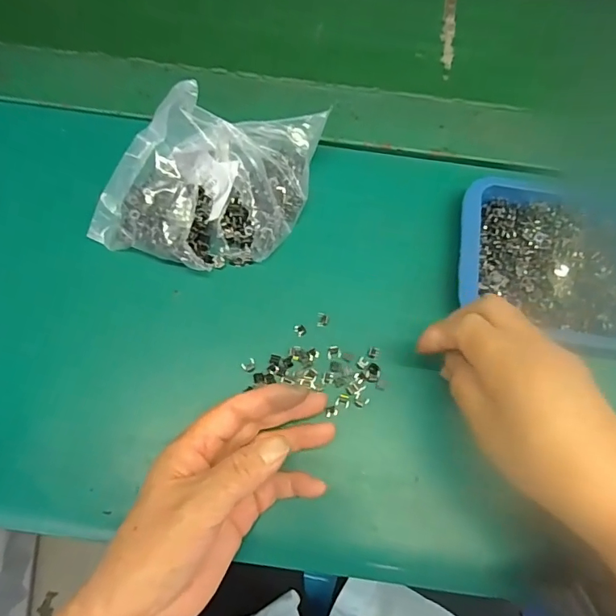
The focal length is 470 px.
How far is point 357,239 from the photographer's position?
0.36 metres

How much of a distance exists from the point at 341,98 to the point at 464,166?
11.1 cm

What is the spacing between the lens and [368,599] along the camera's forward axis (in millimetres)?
428

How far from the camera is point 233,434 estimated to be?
0.860 ft

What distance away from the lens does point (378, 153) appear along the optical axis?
374 millimetres

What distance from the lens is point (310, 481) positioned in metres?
0.28

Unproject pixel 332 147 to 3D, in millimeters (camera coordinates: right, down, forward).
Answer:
(18, -121, 367)

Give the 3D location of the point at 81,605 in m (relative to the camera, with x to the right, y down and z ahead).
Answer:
(-0.109, 0.142, 0.216)

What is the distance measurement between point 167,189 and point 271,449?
18.6 centimetres

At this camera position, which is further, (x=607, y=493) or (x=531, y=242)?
(x=531, y=242)

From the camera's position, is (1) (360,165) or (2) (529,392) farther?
(1) (360,165)

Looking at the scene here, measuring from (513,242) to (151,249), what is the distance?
253 mm

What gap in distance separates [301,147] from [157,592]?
278 millimetres

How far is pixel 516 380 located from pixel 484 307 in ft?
0.16

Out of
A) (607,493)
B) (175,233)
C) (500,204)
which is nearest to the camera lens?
(607,493)

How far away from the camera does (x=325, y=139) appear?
372 mm

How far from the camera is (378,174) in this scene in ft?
1.20

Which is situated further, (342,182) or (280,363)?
(342,182)

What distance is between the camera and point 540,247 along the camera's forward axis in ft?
1.11

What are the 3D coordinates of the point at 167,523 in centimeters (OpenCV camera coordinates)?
(-6.7, 10.2, 21.5)

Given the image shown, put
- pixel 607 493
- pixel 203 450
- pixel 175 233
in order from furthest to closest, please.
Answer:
pixel 175 233
pixel 203 450
pixel 607 493

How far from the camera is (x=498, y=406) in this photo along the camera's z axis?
0.24 m

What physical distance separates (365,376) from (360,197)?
0.14 m
